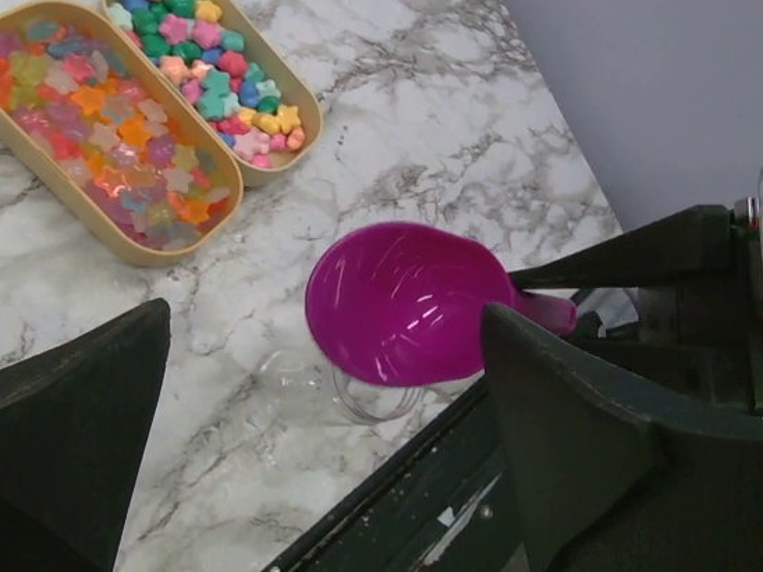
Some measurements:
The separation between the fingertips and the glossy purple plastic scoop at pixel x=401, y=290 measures 0.07m.
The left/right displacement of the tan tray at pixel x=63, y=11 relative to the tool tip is 0.19m to the left.
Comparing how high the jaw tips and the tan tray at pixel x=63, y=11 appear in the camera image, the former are lower.
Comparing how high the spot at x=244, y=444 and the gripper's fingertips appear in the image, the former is lower.
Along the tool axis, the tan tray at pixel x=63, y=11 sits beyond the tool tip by 0.28m.
